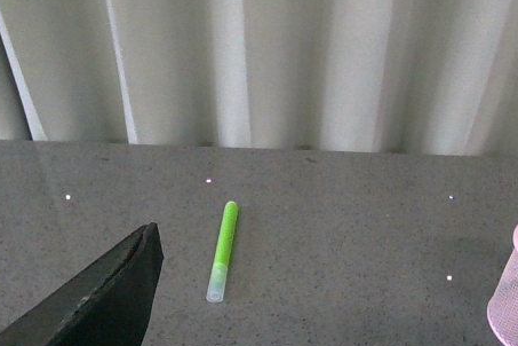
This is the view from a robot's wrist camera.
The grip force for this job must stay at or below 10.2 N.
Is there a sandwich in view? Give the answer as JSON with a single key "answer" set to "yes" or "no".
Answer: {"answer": "no"}
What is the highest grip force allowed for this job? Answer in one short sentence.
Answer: The highest grip force allowed is 10.2 N.
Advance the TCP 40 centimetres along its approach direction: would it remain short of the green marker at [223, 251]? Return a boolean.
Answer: False
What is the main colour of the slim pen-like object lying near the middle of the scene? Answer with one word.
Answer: Green
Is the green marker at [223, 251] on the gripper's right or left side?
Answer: In the photo, the green marker at [223, 251] is found to the left of the gripper.
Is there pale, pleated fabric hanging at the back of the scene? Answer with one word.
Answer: Yes
